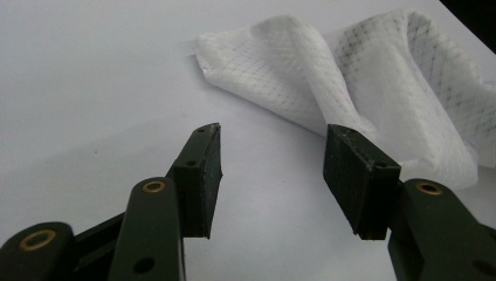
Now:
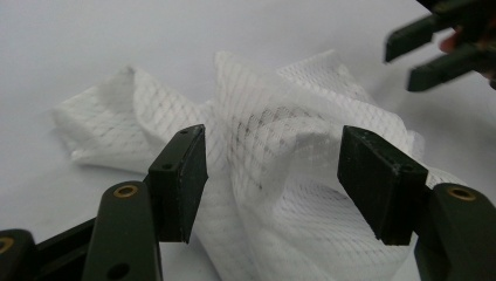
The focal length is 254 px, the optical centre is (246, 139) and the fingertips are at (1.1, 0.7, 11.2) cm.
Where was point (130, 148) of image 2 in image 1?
[251, 81]
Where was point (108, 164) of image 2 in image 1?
[228, 89]
